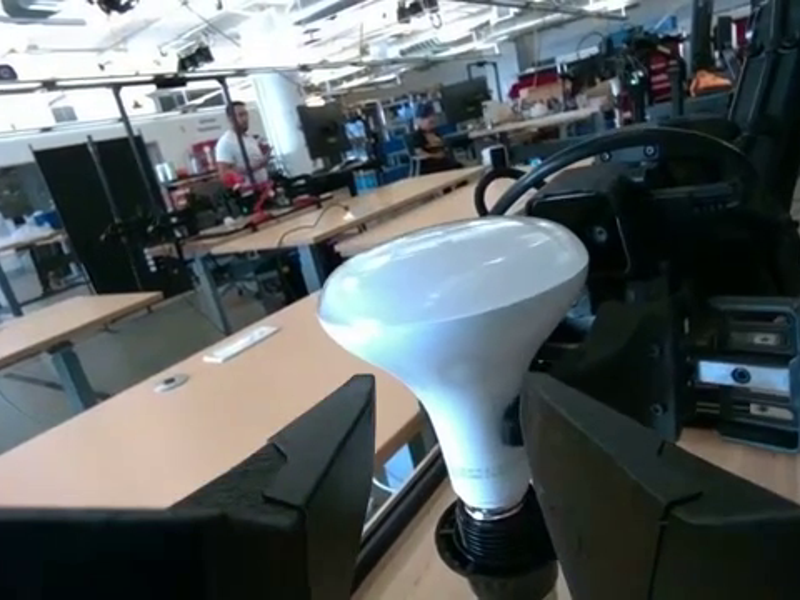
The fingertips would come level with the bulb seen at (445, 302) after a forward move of 3in.
